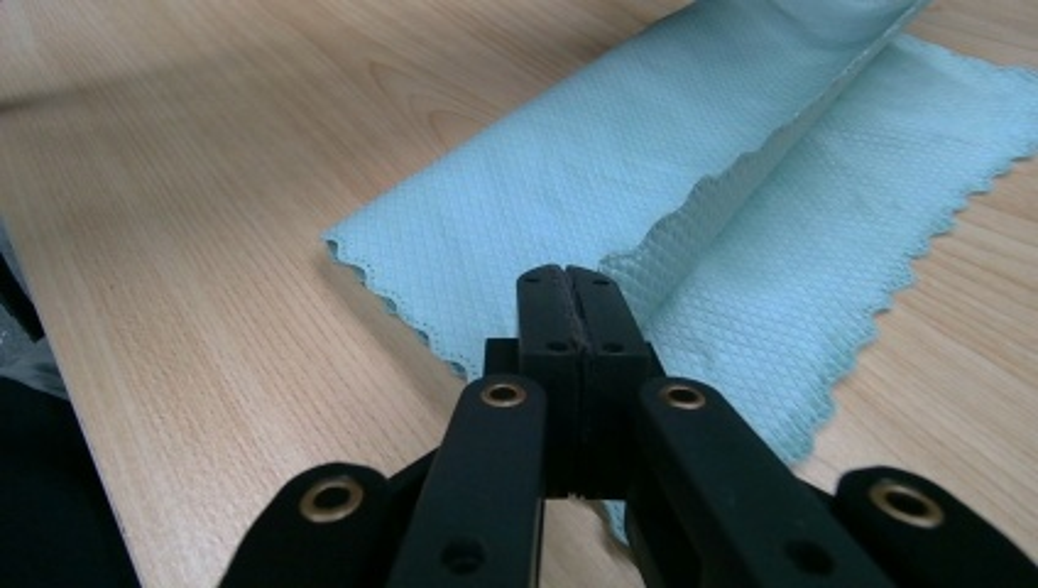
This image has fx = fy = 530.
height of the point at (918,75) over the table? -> Measured up from the table, the point at (918,75) is at 0 mm.
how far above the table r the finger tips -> To bring its tips level with the table, the hand must descend 28 mm.
